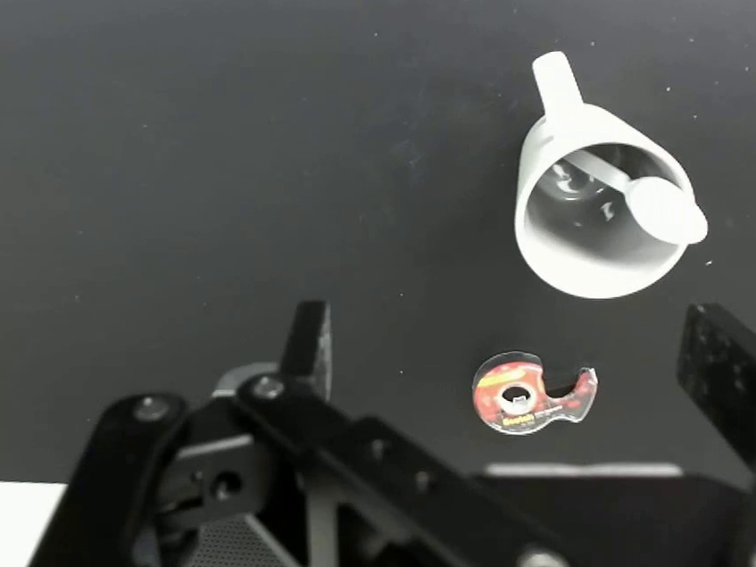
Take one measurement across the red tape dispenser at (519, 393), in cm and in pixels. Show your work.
Physical span ≈ 9.0 cm
Endpoints: (474, 383), (588, 410)
Apparent span = sqrt((588 - 474)^2 + (410 - 383)^2) = 117 px
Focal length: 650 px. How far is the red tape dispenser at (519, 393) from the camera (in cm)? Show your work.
Depth = focal length * physical span / apparent span = 650 * 9.0 / 117 = 50.0 cm
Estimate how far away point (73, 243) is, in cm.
53.0
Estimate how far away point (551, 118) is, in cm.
33.3
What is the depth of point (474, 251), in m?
0.482
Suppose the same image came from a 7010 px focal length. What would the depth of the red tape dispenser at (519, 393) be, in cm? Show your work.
Depth = focal length * physical span / apparent span = 7010 * 9.0 / 117 = 539.2 cm
